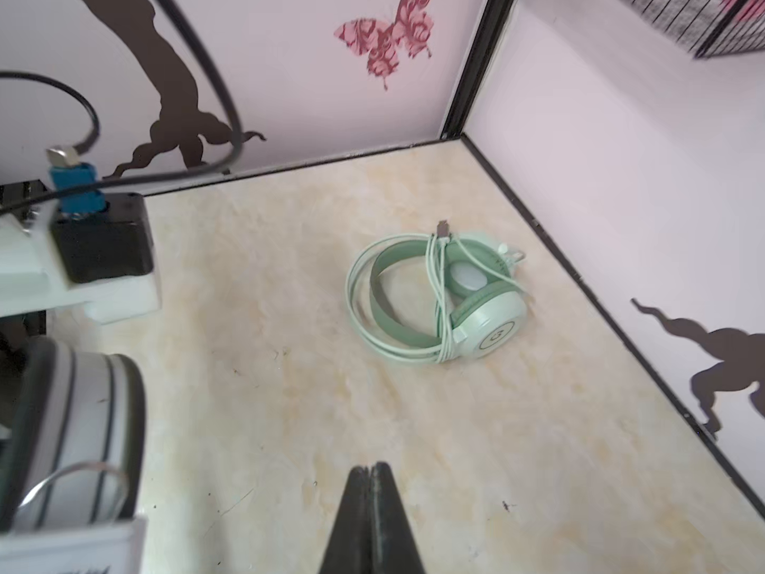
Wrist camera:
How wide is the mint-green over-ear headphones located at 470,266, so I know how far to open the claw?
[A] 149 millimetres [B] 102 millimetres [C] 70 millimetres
[A]

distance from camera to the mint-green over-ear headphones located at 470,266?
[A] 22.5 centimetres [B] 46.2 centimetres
[B]

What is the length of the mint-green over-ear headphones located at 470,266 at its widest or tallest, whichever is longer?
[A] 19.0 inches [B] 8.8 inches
[B]

